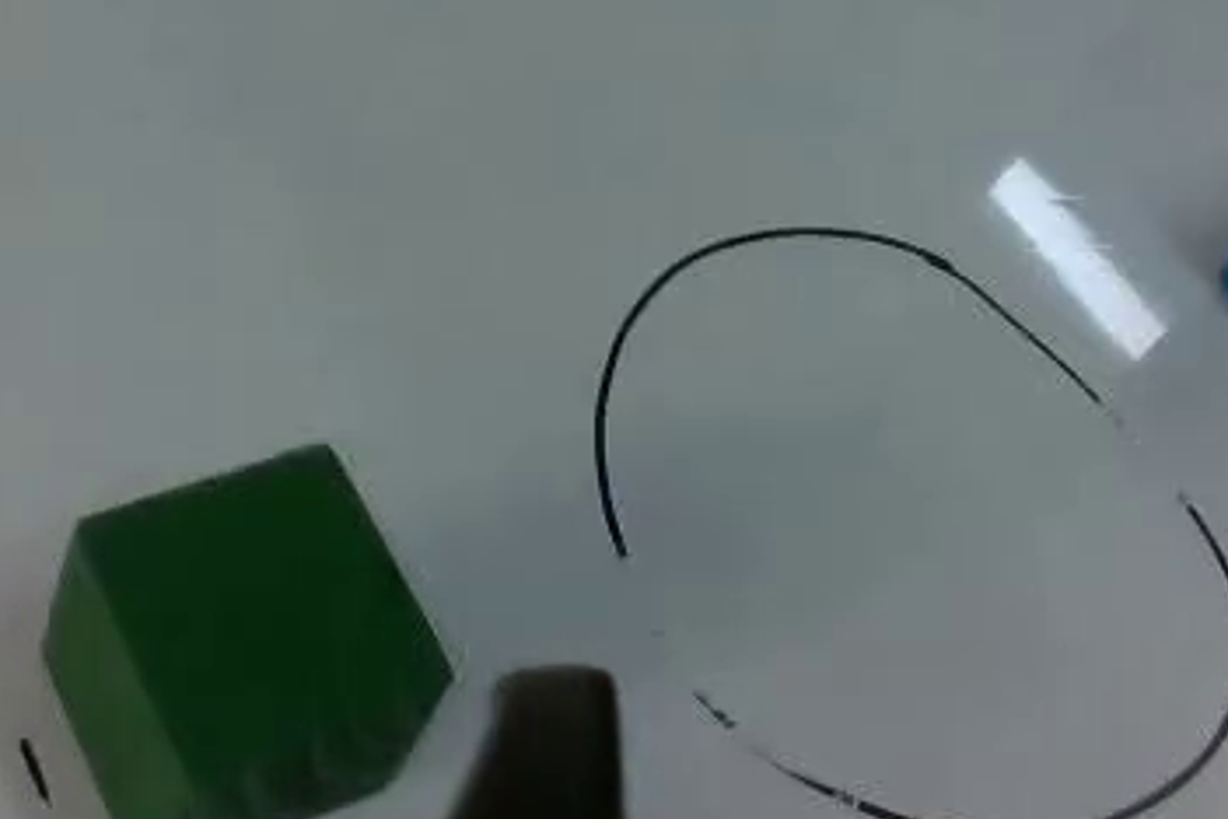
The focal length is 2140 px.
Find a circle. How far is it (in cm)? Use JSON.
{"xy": [921, 579], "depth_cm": 46.3}
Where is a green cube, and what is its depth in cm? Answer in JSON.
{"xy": [243, 656], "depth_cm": 35.1}
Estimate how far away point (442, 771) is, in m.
0.404
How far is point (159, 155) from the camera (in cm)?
47.8
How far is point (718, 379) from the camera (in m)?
0.482
